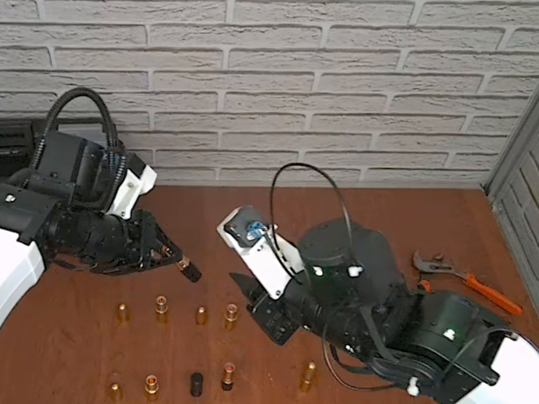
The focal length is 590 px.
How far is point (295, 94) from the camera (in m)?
1.110
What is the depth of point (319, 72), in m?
1.074
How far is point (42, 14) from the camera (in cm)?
98.2
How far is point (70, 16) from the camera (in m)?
0.987
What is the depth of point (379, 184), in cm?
126.4
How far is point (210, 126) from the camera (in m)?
1.163
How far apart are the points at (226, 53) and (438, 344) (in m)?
0.728
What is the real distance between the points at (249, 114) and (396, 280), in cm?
71.4
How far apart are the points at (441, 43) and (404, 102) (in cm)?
12.9
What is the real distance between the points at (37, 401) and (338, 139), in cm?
75.5
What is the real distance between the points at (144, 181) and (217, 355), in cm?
37.5
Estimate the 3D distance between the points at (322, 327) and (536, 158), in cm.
85.3
